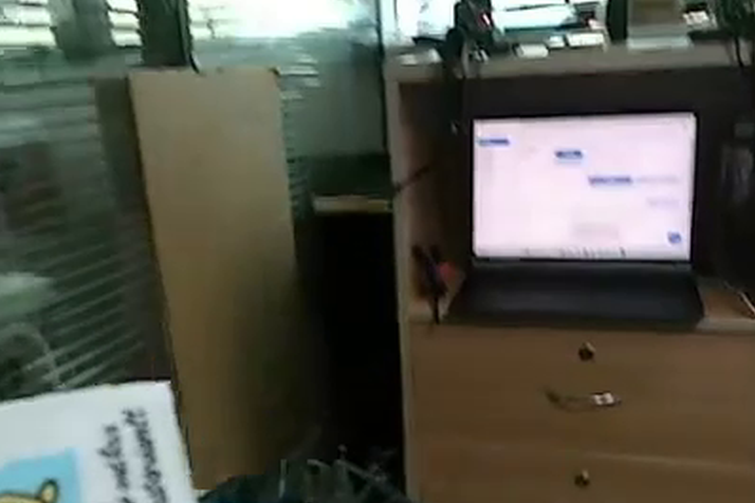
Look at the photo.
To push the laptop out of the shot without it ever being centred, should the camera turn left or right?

Left.

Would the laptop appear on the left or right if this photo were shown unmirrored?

Right.

